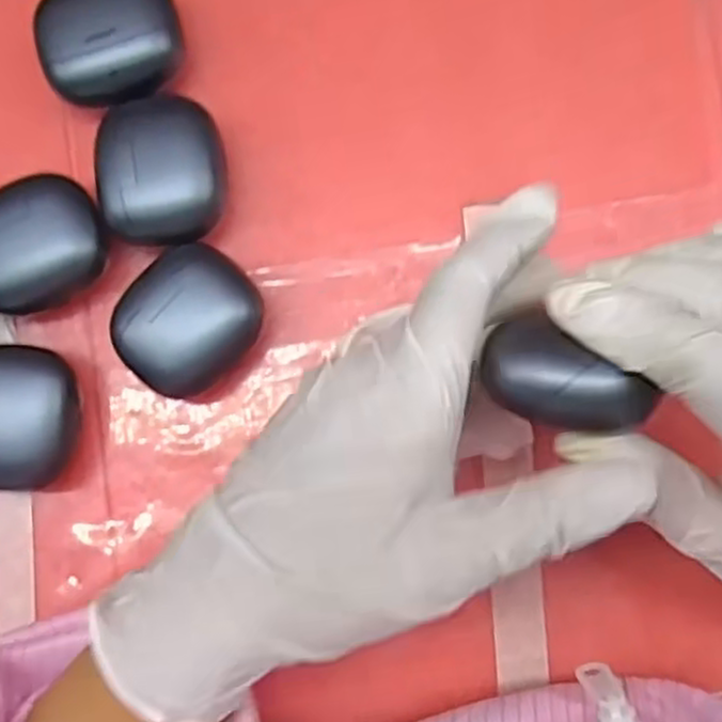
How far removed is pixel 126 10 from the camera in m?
0.32

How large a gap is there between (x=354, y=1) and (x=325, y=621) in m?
0.26

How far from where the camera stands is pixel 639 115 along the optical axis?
1.054ft

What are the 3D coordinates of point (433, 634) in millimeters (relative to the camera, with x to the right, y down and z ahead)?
(28, 108, 304)

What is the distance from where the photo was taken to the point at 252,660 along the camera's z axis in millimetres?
202

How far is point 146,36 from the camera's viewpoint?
315 millimetres

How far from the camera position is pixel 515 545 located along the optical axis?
0.641ft

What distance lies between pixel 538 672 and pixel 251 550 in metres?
0.15

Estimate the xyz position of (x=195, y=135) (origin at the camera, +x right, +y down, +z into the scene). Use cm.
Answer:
(-6.5, -8.7, 31.3)

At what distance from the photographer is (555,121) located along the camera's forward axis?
32.4 centimetres

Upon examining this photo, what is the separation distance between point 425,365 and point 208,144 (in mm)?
156

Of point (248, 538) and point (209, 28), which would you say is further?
point (209, 28)

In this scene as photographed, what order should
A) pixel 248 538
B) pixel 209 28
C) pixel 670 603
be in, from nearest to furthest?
pixel 248 538 → pixel 670 603 → pixel 209 28

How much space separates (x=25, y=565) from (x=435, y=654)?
17.1cm

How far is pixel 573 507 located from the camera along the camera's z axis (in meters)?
0.20

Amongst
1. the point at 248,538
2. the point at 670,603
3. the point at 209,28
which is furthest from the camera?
the point at 209,28

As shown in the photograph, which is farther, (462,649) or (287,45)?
(287,45)

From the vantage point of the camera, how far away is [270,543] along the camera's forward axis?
20.3cm

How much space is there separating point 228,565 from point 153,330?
0.12 meters

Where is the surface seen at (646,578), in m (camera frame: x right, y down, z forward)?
(0.109, 0.084, 0.302)

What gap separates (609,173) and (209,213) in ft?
0.52

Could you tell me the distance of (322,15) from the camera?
0.34m
